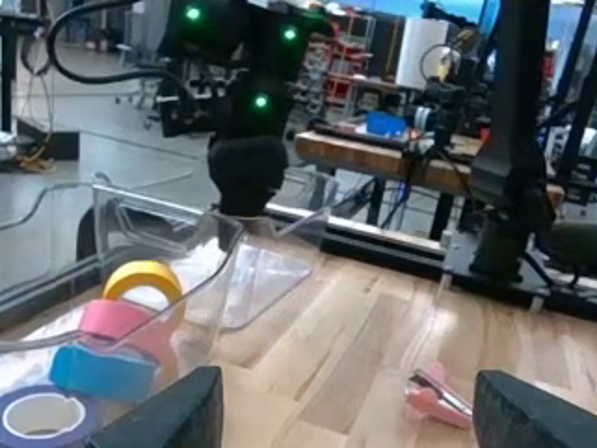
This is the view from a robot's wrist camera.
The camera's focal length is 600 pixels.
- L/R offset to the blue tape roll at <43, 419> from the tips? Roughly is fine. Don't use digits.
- Left six inches.
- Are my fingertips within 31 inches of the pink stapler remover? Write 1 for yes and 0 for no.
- 1
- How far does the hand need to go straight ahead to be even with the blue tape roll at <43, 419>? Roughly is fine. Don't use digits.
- Eight inches.
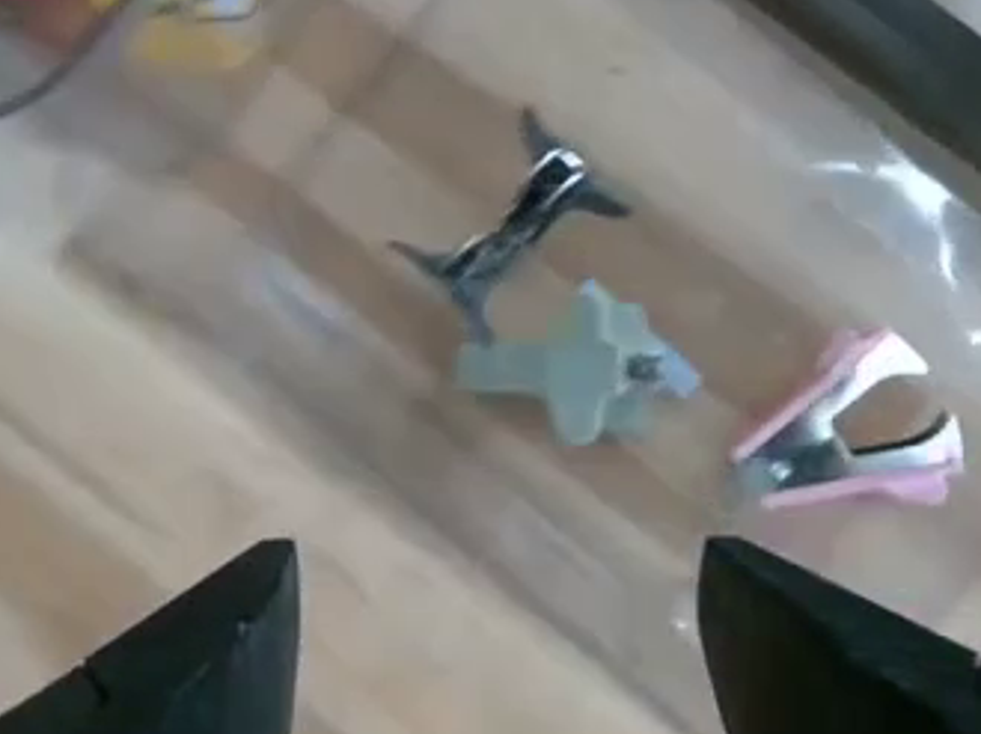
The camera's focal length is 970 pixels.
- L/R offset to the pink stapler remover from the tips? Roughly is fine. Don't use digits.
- Right four inches.
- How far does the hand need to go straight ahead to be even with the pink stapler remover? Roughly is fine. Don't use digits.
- Six inches.
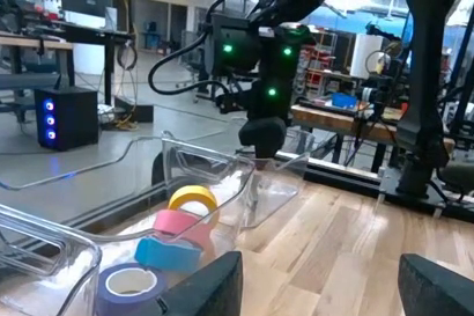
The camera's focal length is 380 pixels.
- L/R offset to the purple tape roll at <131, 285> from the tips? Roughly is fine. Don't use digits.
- Left six inches.
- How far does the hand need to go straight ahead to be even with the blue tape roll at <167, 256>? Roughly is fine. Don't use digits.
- Nine inches.
